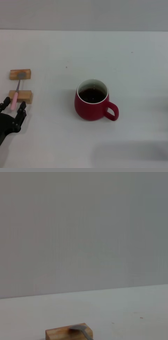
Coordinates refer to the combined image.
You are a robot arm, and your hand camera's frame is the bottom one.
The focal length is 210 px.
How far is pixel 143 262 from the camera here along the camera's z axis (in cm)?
58.5

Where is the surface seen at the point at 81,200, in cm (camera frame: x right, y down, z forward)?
(-0.5, -12.7, 49.2)

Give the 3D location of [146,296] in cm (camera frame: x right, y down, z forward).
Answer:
(15.5, 10.2, 54.3)

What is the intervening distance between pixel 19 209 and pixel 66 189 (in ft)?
0.367

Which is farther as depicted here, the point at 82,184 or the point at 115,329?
the point at 82,184

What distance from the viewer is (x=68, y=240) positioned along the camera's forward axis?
504mm

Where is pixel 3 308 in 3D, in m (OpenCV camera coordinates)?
(-0.172, 0.114, 0.453)

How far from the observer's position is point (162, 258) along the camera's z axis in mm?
600

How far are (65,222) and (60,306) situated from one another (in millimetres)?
191

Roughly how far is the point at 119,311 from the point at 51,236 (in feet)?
0.741

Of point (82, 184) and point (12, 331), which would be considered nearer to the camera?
point (12, 331)

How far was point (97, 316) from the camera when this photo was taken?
43.8 cm

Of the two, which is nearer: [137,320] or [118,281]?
[137,320]

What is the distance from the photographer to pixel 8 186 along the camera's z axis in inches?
17.31

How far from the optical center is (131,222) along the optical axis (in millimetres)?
545

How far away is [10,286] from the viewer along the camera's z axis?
0.489m

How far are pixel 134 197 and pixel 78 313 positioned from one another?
0.309m

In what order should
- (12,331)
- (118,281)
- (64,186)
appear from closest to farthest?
1. (12,331)
2. (64,186)
3. (118,281)

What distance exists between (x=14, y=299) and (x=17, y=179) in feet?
0.874

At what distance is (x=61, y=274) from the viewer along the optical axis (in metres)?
0.519

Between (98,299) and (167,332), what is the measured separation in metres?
0.170

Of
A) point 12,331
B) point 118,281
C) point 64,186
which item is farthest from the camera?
point 118,281

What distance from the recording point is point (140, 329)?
15.82 inches
